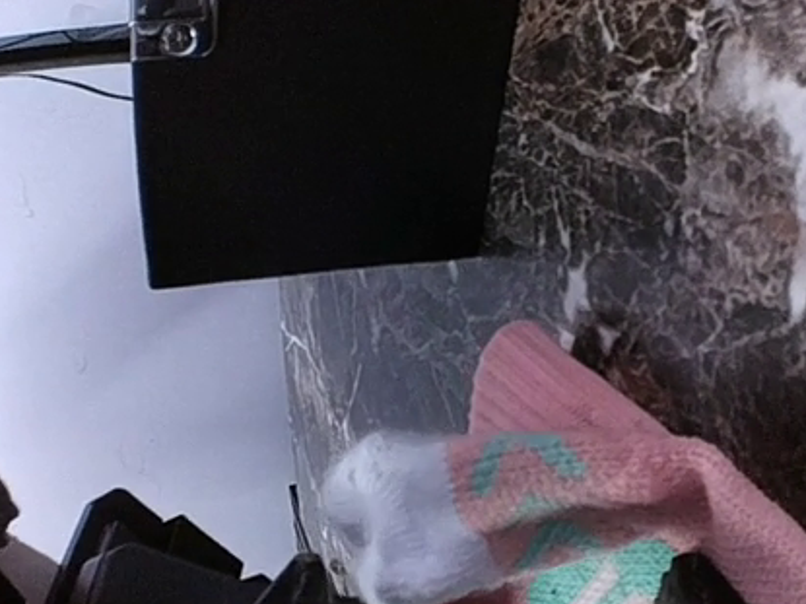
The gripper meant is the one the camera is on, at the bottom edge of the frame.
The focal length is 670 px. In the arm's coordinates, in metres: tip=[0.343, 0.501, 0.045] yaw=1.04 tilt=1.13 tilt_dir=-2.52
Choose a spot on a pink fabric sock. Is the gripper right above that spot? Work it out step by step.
Pink fabric sock: pixel (560, 455)
Spot straight below the gripper: (617, 554)
Offset right in the picture ≈ -0.009 m
Offset up in the picture ≈ 0.012 m
Picture right, in the arm's axes = (cos(yaw), sin(yaw)) = (cos(1.04), sin(1.04)) = (0.506, 0.862)
Picture up, in the arm's axes = (-sin(yaw), cos(yaw)) = (-0.862, 0.506)
Move = offset right * picture right + offset up * picture up = -0.009 * (0.506, 0.862) + 0.012 * (-0.862, 0.506) = (-0.015, -0.002) m
New position = tip + move = (0.343, 0.501) + (-0.015, -0.002) = (0.328, 0.499) m
Length of the move = sqrt((-0.015)^2 + (-0.002)^2) = 0.015 m
Lined up (within 0.02 m)? 0.015 < 0.02, so yes
